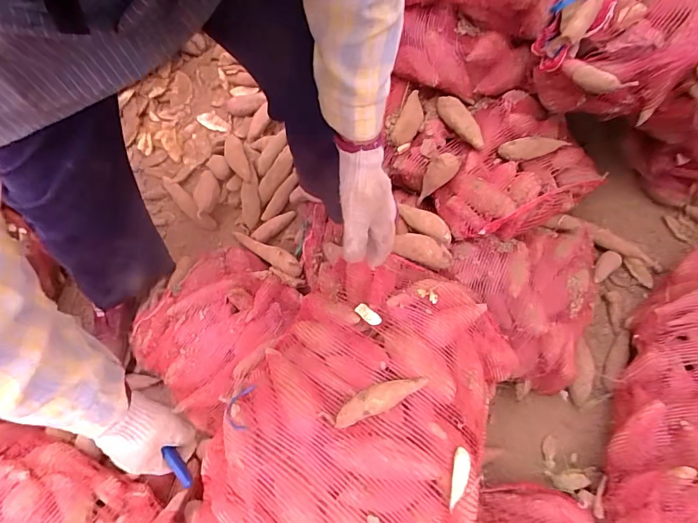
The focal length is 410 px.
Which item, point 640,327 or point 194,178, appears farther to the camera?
point 194,178

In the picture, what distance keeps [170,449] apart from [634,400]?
0.781 meters

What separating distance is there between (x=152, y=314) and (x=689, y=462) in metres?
0.974

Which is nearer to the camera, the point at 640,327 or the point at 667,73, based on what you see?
the point at 667,73

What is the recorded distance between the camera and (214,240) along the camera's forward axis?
1042 mm

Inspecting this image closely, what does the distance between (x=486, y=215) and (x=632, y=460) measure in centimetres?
48.4

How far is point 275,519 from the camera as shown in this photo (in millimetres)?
589

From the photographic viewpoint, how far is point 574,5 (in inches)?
29.56

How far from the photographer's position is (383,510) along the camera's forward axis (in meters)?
0.576

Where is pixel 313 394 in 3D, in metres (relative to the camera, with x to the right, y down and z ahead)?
(-0.055, 0.209, 0.652)

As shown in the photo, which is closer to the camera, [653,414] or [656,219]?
[653,414]

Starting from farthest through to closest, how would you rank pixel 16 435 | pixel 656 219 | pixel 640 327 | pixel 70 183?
pixel 656 219
pixel 640 327
pixel 16 435
pixel 70 183

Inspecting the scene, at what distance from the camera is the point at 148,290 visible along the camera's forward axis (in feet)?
3.123

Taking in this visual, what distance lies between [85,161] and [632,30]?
0.897 m

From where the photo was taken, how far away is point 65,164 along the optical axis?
0.569 m

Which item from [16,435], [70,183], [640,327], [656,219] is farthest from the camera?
[656,219]

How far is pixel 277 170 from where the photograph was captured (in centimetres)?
102.3

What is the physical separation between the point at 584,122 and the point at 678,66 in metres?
0.494

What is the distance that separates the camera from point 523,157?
840 millimetres

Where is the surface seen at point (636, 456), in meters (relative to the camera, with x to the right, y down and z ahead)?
(0.485, 0.328, 0.698)

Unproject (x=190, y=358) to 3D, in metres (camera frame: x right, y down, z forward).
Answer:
(-0.307, 0.187, 0.802)

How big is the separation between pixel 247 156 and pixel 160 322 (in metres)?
0.458

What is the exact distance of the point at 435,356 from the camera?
0.653 m
